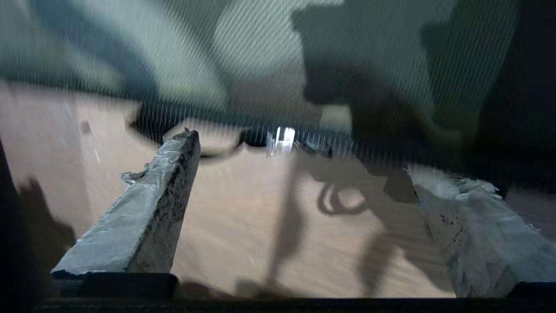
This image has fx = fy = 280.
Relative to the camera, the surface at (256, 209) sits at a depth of 31.1 centimetres.
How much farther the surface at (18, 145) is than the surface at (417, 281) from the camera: 13.3 centimetres.
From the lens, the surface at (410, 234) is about 26.5 centimetres away.
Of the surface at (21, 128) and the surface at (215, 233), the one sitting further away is the surface at (21, 128).
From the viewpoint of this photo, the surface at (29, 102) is 37.9 centimetres away.
